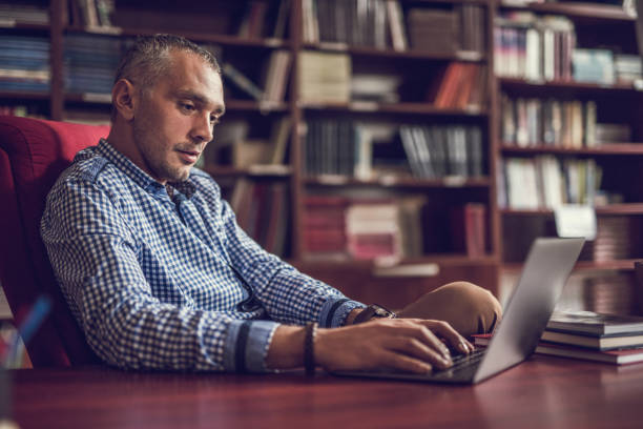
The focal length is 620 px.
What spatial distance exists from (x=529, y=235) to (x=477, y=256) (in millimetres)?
530

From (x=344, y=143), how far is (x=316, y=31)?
0.55 metres

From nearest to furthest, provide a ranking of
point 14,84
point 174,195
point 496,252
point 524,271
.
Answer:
point 524,271, point 174,195, point 14,84, point 496,252

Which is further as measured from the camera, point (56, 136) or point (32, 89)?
point (32, 89)

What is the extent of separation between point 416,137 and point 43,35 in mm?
1774

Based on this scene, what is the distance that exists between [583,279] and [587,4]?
1527mm

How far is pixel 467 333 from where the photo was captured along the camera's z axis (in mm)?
1139

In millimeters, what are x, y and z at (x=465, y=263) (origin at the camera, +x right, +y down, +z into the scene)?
(708, 239, 3055)

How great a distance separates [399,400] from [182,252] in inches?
31.0

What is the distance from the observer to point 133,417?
24.5 inches

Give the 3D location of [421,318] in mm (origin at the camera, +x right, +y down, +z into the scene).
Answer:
(192, 198, 1192)

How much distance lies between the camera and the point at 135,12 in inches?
116

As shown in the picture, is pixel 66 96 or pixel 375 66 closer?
pixel 66 96

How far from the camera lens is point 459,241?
10.5 feet

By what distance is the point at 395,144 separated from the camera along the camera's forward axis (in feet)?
10.9

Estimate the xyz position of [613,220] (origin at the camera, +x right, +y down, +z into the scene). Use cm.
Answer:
(161, 3, 344)

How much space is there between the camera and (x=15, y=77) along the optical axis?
2596 mm

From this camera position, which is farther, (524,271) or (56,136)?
(56,136)

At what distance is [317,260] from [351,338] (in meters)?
2.13

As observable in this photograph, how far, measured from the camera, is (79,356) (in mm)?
1176

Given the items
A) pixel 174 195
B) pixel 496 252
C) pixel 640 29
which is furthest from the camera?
pixel 496 252

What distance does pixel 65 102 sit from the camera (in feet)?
9.14

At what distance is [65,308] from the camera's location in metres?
1.18
